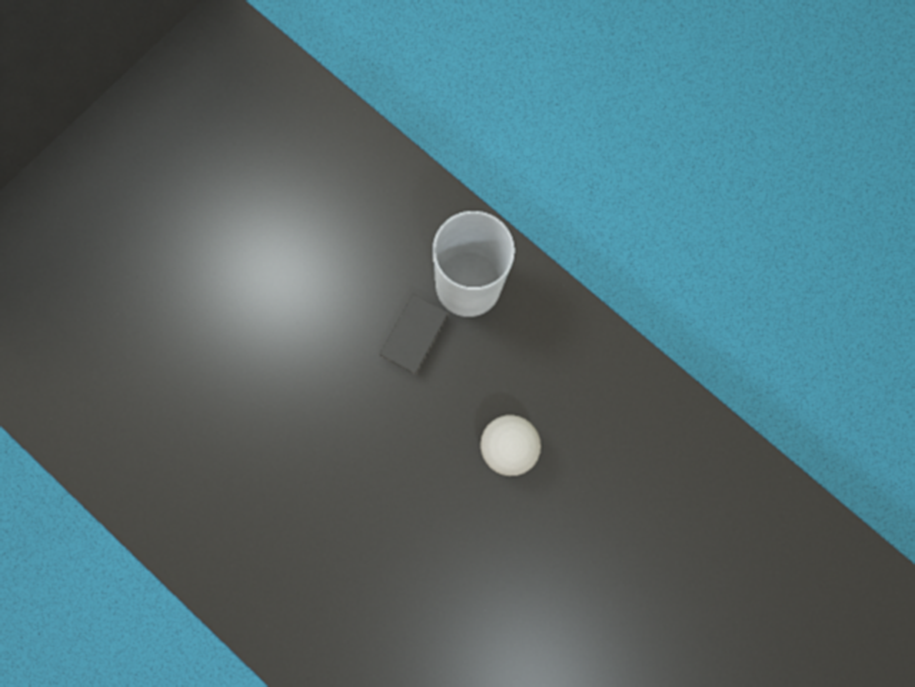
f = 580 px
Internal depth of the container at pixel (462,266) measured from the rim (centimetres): 13.7 cm
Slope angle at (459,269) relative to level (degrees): 0 degrees
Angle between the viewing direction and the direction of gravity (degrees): 8 degrees
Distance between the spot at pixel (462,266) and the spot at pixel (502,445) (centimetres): 22.8 cm
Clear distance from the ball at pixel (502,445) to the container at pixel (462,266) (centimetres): 12.7 cm
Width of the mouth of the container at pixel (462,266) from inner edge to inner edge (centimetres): 7.8 cm
